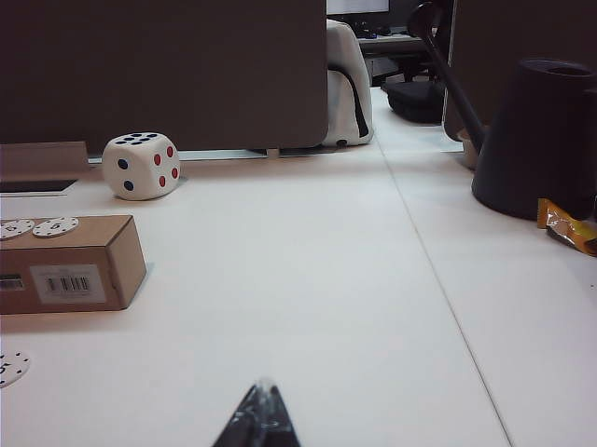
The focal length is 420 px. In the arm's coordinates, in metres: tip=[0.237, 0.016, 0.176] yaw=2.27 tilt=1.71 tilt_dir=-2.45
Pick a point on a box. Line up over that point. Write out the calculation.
Box: at (86, 269)
Where the gripper would land: below the image
Offset right in the image ≈ -0.190 m
Offset up in the image ≈ 0.248 m
Image right, in the arm's axes = (cos(yaw), sin(yaw)) = (cos(2.27), sin(2.27)) = (-0.644, 0.765)
Image up, in the arm's axes = (-sin(yaw), cos(yaw)) = (-0.765, -0.644)
Move = offset right × image right + offset up × image up = -0.190 × (-0.644, 0.765) + 0.248 × (-0.765, -0.644) = (-0.067, -0.305) m
New position = tip + move = (0.237, 0.016) + (-0.067, -0.305) = (0.170, -0.289) m
Length of the move = √((-0.067)² + (-0.305)²) = 0.312 m
Already lined up (within 0.02 m)? 0.312 ≥ 0.02, so no
